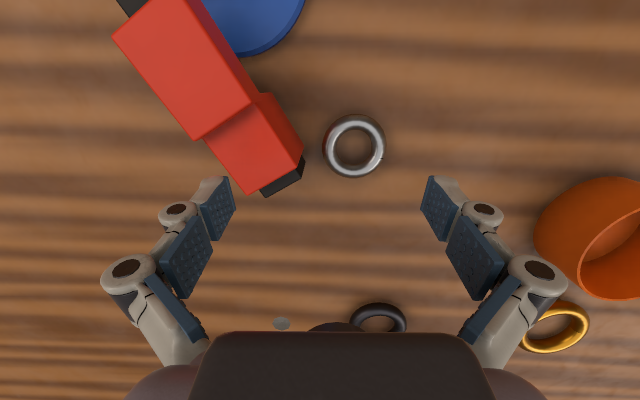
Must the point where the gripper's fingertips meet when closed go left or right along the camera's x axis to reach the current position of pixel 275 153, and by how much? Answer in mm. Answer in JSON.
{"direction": "left", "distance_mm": 35}

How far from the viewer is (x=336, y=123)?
0.714 feet

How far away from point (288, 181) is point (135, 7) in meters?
0.132

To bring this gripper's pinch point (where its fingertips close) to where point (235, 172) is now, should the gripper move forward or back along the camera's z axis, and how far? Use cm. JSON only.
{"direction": "forward", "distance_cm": 3.9}

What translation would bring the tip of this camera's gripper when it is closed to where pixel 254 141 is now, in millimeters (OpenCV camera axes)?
(-49, -35, 29)

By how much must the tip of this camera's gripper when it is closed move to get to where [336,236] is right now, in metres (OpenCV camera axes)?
(0.014, 0.045, 0.140)

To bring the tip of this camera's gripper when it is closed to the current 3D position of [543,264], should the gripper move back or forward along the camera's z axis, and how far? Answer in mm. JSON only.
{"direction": "back", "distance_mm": 59}

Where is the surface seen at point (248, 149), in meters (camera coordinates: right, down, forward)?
(-0.049, -0.035, 0.172)

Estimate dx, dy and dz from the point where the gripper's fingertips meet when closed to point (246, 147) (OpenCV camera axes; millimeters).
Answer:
(-55, -31, 31)

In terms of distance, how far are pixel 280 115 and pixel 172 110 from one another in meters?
0.079

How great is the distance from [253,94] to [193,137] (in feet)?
0.154

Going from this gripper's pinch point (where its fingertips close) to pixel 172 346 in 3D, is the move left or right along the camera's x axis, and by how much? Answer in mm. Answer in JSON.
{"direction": "left", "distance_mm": 44}

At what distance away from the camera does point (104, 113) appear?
0.752 feet

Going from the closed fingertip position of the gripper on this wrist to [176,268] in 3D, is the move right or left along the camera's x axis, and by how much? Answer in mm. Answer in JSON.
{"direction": "left", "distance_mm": 56}

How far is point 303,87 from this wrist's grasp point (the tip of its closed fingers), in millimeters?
122

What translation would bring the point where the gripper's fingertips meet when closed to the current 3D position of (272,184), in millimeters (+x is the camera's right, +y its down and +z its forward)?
(-42, -8, 56)

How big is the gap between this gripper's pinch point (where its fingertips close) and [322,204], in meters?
0.124

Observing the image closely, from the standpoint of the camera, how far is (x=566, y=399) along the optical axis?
15.77 inches

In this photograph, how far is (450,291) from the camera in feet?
1.018

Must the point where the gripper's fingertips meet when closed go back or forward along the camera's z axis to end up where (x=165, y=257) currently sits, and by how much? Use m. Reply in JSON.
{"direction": "back", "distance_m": 0.053}
